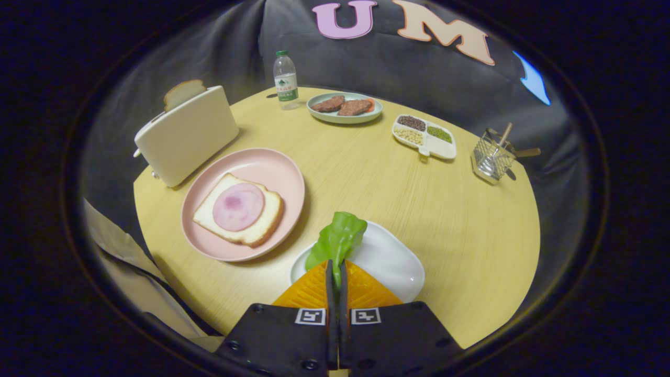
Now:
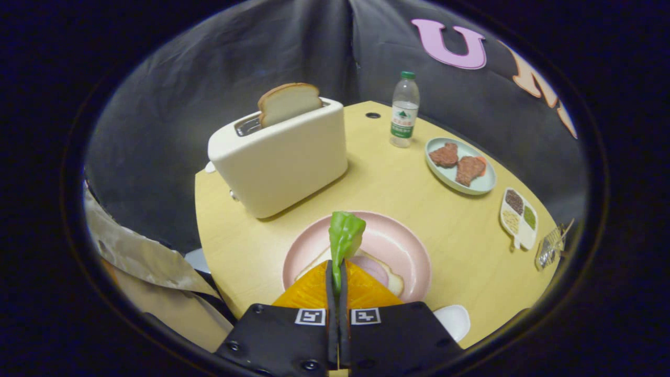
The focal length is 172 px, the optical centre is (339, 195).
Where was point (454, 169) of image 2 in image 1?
[338, 111]
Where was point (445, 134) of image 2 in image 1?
[334, 92]
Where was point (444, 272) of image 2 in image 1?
[332, 185]
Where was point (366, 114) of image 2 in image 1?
[267, 96]
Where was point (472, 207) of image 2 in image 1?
[360, 133]
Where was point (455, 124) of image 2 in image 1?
[351, 85]
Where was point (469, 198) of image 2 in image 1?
[355, 127]
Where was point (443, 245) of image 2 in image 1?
[327, 164]
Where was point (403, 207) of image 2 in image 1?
[285, 146]
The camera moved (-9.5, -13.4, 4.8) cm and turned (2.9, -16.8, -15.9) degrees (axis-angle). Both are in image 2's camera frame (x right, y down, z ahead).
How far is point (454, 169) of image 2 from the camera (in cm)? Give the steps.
In image 1: (338, 111)
Lens distortion: too large to triangulate
Depth ≈ 34.1 cm
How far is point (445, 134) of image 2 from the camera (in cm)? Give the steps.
In image 1: (334, 92)
Lens distortion: too large to triangulate
Depth ≈ 46.5 cm
